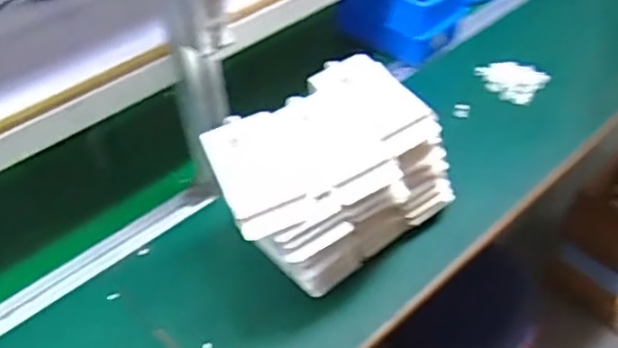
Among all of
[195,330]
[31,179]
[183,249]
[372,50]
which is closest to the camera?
[195,330]

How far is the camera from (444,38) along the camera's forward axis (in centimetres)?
109.8

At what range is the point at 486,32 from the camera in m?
1.176

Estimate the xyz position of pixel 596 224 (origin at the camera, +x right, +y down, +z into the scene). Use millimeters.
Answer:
(607, 105, 1370)

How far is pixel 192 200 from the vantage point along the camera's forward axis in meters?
0.880

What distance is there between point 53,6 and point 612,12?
1181mm

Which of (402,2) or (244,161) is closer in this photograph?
(244,161)

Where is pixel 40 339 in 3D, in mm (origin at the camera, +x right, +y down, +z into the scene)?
(-303, 187, 733)

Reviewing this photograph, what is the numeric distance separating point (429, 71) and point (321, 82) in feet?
1.300

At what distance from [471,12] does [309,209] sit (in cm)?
66.8

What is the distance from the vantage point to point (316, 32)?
40.81 inches

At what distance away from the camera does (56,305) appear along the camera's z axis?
745mm

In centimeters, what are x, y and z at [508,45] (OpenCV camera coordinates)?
(38.7, -24.9, 125.9)

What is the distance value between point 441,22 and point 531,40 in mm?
305

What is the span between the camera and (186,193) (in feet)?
2.898

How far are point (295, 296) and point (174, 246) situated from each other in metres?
0.171

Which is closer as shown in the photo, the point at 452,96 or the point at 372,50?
the point at 372,50

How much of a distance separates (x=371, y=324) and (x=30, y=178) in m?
0.551

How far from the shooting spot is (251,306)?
761 millimetres

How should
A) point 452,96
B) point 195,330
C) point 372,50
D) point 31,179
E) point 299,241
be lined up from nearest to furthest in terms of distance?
point 299,241 < point 195,330 < point 31,179 < point 372,50 < point 452,96

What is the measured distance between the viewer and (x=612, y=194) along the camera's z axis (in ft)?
5.423

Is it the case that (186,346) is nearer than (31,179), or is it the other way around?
(186,346)

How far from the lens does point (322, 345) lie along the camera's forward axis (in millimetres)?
745
